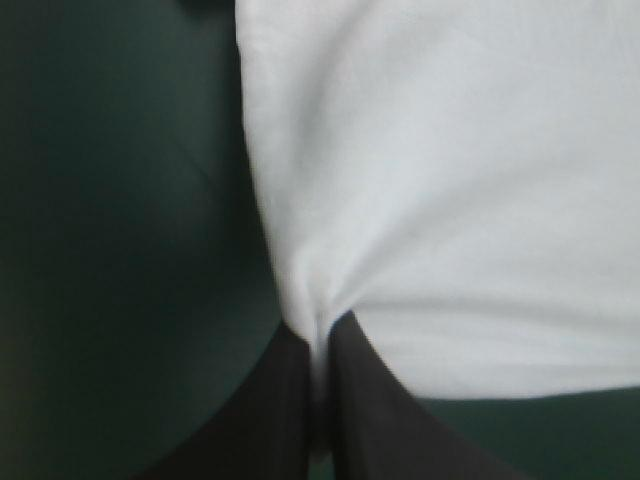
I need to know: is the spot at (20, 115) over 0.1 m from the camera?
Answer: Yes
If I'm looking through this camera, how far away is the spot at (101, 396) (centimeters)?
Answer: Approximately 26.1 cm
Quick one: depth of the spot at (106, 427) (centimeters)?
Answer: Approximately 26.1 cm
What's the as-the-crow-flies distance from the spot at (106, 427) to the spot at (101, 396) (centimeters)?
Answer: Approximately 1.6 cm
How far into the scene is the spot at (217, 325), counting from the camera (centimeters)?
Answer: Approximately 27.6 cm
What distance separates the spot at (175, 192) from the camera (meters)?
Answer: Approximately 0.277 m
